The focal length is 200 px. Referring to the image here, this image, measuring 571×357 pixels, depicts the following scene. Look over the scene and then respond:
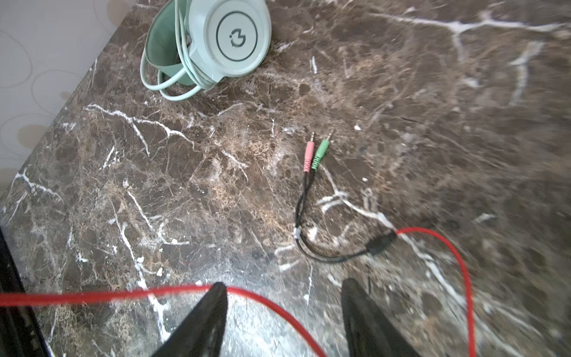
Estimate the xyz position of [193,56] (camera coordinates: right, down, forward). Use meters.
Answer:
(-0.112, -0.136, 0.243)

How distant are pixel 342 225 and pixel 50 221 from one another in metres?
0.494

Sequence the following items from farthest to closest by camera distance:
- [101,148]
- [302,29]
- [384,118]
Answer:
[101,148]
[302,29]
[384,118]

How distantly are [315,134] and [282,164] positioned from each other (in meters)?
0.052

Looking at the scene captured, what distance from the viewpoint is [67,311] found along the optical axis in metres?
0.290

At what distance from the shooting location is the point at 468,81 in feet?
0.672

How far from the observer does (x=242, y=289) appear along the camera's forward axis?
0.727 feet

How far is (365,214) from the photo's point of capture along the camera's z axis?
20.3 centimetres

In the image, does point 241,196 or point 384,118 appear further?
point 241,196

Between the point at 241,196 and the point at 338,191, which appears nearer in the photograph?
the point at 338,191

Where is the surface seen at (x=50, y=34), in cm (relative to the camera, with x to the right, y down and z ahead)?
(-49.2, -27.9, 41.8)

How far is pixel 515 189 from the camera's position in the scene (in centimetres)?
17.3

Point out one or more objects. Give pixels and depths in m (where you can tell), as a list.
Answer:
- loose red cable (435, 234)
- mint-green headphones (216, 40): 0.234 m

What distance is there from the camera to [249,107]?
0.280 m

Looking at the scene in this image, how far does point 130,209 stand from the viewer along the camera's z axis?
30.0 centimetres

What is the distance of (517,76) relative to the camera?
19.3 centimetres

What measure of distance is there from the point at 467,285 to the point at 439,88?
7.03 inches

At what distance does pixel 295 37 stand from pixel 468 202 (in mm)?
278
